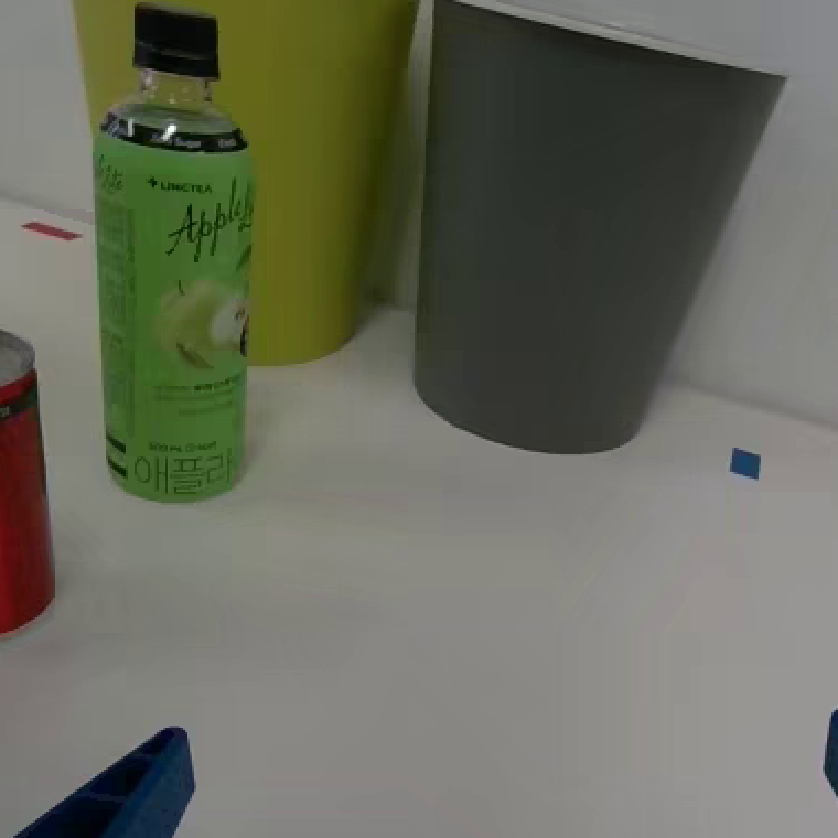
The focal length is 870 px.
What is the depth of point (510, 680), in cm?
35.2
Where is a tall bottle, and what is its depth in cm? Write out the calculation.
Position in the image: (177, 261)
Endpoints: (173, 9), (173, 503)
Apparent span = 503 − 9 = 494 px
True span ≈ 20.7 cm
Depth = focal length × true span / apparent span = 870 × 20.7 / 494 = 36.5 cm
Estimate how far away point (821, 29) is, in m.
0.531
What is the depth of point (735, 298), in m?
0.625
